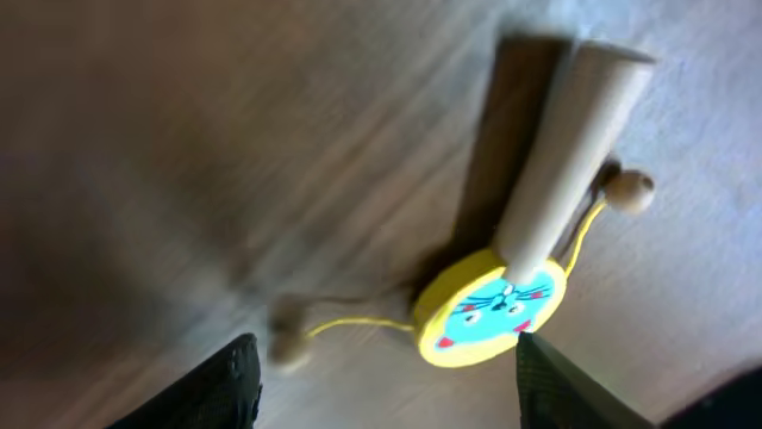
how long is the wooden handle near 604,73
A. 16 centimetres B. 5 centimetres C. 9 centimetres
B
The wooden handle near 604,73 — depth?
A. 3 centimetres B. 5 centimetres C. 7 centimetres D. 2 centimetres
C
